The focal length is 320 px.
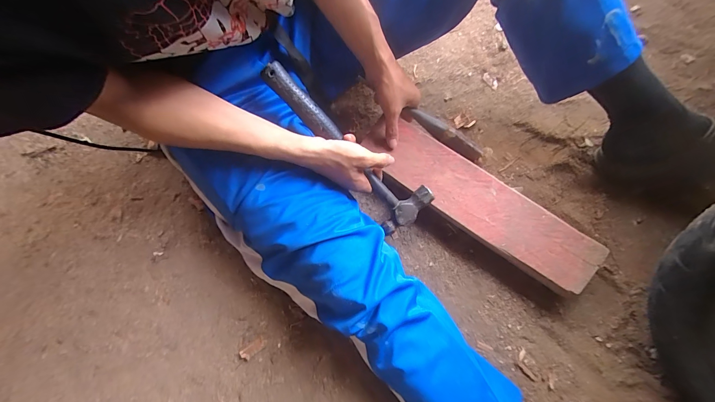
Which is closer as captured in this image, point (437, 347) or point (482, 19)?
point (437, 347)

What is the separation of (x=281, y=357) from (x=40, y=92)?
44.1 cm

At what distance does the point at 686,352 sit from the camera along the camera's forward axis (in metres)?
0.439

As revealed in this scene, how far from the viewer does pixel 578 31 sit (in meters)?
0.453

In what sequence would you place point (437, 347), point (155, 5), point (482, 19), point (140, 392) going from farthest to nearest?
1. point (482, 19)
2. point (140, 392)
3. point (437, 347)
4. point (155, 5)

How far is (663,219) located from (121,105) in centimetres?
83.8

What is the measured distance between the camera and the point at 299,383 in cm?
49.9

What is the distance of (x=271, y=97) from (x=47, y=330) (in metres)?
0.523

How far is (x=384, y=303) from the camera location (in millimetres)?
415

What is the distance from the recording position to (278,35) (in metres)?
0.444

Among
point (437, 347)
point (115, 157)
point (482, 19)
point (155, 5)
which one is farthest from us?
point (482, 19)

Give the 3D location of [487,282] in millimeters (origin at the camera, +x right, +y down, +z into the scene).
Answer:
(219, 136, 535)

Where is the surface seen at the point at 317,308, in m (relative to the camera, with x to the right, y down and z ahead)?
(-0.058, 0.155, 0.459)

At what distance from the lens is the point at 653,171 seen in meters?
0.546

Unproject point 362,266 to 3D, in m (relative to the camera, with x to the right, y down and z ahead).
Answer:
(0.007, 0.085, 0.416)

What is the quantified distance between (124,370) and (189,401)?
0.117m

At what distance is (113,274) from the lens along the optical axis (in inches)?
21.10

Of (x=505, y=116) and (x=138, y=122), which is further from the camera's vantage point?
(x=505, y=116)

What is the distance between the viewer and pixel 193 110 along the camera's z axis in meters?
0.384

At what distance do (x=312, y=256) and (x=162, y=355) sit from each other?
31.8cm

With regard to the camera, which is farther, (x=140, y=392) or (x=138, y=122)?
(x=140, y=392)

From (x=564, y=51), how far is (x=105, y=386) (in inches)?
34.38

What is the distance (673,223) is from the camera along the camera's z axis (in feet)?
1.830
